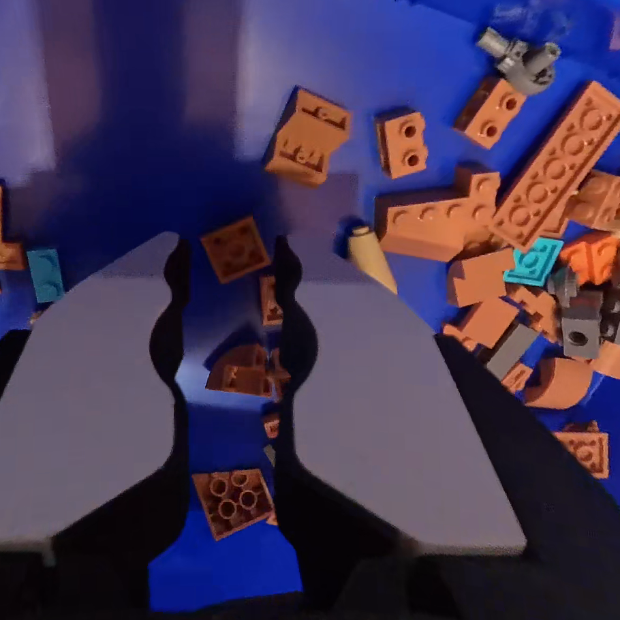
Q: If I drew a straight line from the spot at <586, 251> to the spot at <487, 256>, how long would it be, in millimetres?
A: 39 millimetres
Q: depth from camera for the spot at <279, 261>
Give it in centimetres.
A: 12.6 centimetres
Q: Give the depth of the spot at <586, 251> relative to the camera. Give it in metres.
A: 0.189 metres
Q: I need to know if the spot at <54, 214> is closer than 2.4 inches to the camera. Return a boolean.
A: false
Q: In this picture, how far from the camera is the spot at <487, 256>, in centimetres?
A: 17.2 centimetres
